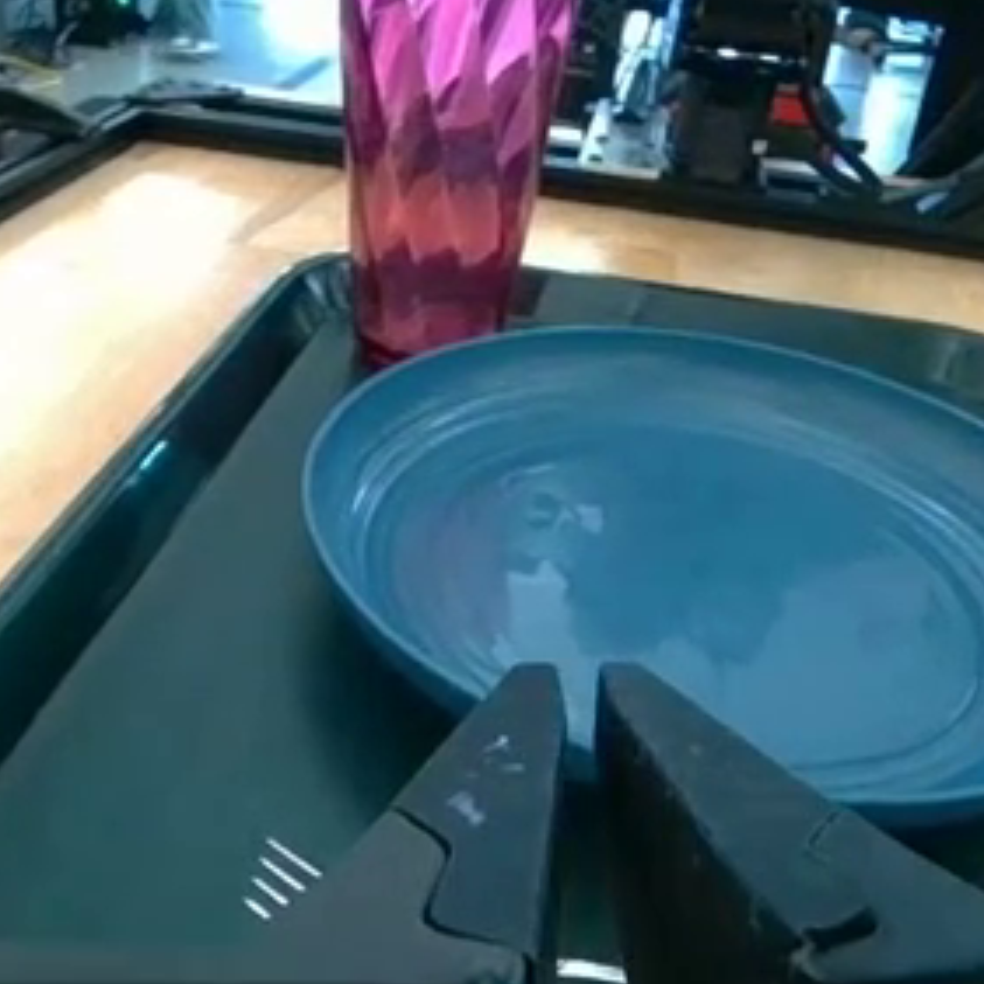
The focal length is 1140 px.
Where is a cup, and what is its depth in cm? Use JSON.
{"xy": [453, 5], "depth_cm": 40.0}
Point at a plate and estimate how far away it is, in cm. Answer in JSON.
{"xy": [695, 506], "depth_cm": 41.0}
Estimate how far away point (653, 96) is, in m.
0.767
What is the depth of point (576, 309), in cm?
53.9
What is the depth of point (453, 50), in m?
0.407
